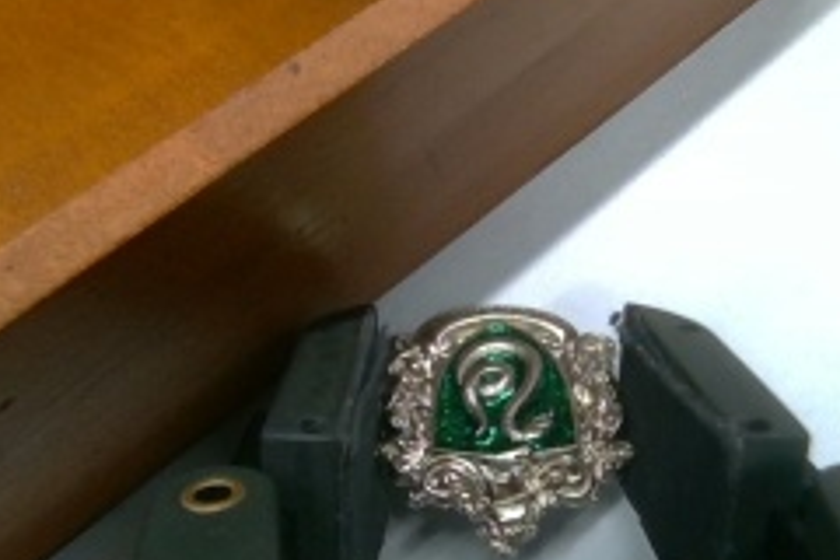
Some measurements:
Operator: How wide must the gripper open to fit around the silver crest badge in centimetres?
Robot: 2.5
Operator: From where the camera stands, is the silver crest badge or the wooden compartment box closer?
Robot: silver crest badge
